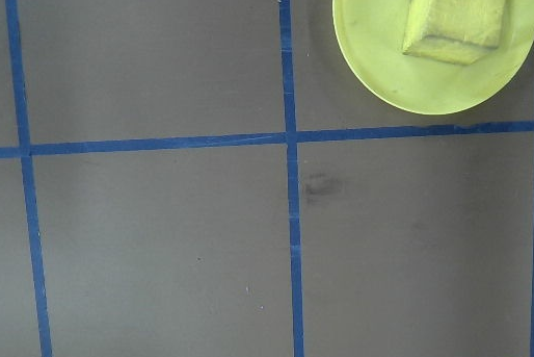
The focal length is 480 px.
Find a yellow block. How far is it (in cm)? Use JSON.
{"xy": [455, 27], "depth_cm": 38.1}
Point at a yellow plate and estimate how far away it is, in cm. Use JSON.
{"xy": [385, 76], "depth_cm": 43.5}
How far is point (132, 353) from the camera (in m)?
0.469
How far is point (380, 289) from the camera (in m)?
0.470
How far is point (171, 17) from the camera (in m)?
0.428
